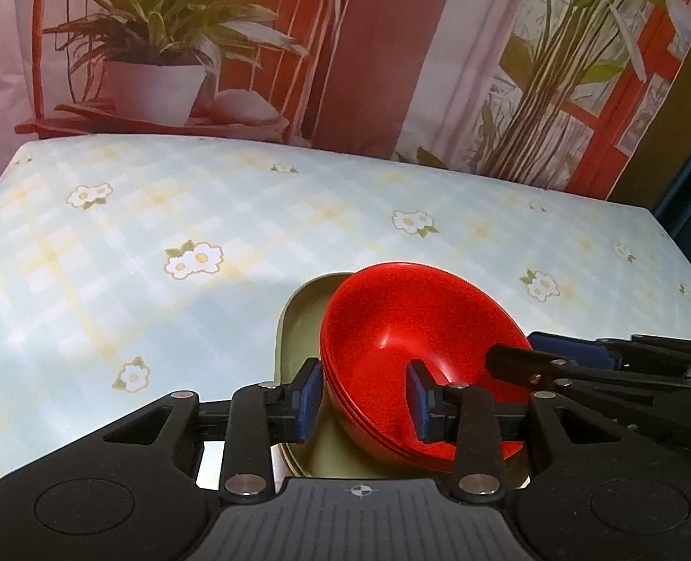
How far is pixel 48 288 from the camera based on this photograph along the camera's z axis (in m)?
0.234

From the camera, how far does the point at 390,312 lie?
0.215m

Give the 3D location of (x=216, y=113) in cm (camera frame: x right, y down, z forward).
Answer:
(-16.5, -21.1, 45.4)

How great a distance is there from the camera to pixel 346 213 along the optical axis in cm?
35.8

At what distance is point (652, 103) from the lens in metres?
0.433

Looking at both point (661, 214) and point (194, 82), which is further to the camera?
point (661, 214)

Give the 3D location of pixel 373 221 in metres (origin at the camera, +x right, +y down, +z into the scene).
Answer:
(0.025, -0.054, 0.360)

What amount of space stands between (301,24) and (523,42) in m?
0.272

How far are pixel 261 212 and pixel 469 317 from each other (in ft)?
0.665

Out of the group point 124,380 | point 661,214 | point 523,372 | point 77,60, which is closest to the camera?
point 523,372

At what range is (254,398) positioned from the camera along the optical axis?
0.098 m

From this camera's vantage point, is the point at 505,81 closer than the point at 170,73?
No

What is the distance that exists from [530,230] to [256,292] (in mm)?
310

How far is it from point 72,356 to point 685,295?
27.09 inches

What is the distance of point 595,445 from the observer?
63mm

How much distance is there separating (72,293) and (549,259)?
0.439 meters

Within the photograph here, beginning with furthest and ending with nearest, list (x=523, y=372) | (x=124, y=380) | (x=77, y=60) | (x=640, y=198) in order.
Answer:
(x=640, y=198), (x=77, y=60), (x=124, y=380), (x=523, y=372)

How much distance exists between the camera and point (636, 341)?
0.580ft

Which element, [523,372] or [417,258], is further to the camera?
[417,258]

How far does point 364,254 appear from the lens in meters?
0.328

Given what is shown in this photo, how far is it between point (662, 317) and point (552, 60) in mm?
352

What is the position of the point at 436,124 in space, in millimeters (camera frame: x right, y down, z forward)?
(121, -208, 493)

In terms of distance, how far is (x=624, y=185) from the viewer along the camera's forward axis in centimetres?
55.7
